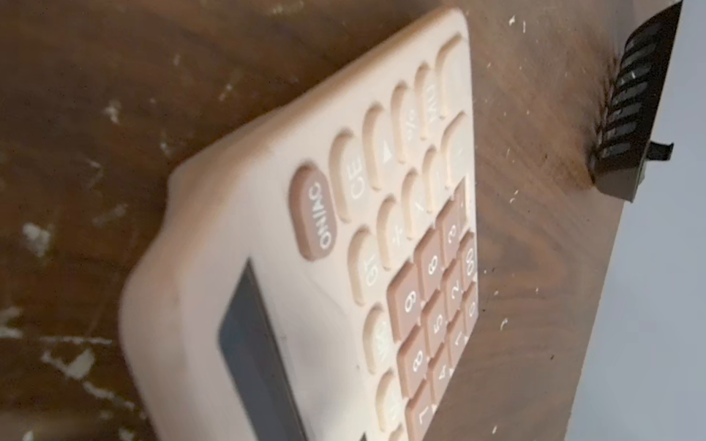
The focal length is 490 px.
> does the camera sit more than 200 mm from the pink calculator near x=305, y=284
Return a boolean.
False
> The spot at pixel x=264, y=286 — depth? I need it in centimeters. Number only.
7.9
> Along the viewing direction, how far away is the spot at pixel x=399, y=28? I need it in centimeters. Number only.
15.2
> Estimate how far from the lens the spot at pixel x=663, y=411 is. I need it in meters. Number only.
0.504
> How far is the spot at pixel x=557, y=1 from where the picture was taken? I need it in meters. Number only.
0.254
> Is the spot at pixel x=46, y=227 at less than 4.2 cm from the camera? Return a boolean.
False
